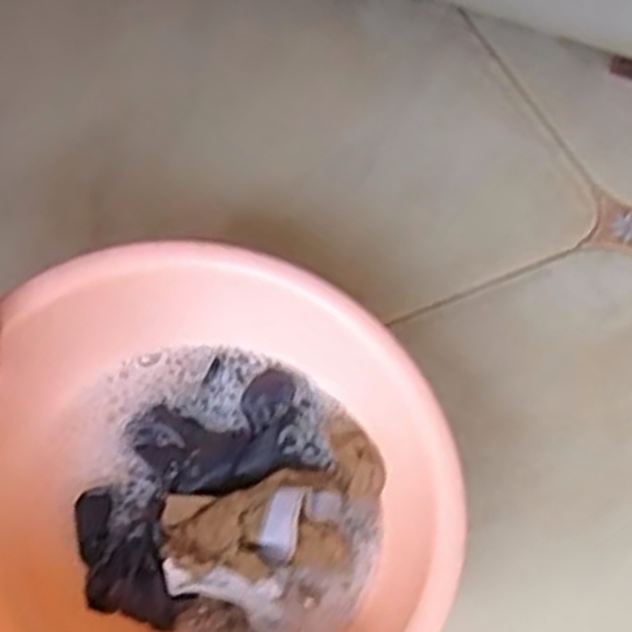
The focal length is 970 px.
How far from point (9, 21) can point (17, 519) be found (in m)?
0.599

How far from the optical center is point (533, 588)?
2.379ft

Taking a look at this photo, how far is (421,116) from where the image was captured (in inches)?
38.63

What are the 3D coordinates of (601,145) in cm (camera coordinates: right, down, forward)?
(27.9, -16.6, 95.4)

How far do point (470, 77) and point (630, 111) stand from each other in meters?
0.162

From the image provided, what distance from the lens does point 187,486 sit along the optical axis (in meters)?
0.637

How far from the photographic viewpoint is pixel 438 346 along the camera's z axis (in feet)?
2.694

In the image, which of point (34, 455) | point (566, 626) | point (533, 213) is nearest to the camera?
point (34, 455)

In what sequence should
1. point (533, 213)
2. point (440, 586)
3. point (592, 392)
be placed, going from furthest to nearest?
point (533, 213) → point (592, 392) → point (440, 586)

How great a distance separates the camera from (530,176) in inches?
37.22

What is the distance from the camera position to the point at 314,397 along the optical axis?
68.4 cm

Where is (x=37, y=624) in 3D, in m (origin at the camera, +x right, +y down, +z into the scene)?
(-0.174, 0.192, 0.596)

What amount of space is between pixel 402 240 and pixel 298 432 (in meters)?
0.285

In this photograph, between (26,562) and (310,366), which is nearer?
(26,562)

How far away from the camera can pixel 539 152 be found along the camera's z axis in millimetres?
959

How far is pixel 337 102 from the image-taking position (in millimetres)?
1001

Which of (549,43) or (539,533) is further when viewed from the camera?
(549,43)

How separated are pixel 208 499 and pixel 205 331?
0.403 ft

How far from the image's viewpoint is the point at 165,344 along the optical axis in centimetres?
69.0

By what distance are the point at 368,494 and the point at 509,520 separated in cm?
15.2

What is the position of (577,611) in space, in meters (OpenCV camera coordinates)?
(0.196, 0.221, 0.717)

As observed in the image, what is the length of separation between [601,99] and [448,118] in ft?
0.505

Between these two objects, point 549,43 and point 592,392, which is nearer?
point 592,392
